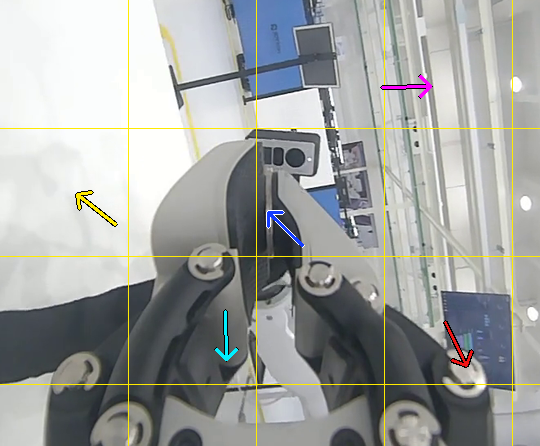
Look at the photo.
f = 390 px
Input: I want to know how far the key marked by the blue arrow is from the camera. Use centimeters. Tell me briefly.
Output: 12.8 cm.
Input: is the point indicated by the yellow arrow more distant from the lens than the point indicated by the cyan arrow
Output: Yep
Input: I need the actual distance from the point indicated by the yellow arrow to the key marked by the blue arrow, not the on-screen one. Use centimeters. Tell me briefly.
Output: Looks like 30.2 cm.
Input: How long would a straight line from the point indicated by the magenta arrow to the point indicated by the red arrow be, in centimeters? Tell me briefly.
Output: Around 620.5 cm.
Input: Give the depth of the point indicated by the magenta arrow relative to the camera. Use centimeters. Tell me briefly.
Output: Approximately 547.6 cm.
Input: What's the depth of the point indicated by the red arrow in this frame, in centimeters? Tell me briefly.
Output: Looks like 7.8 cm.
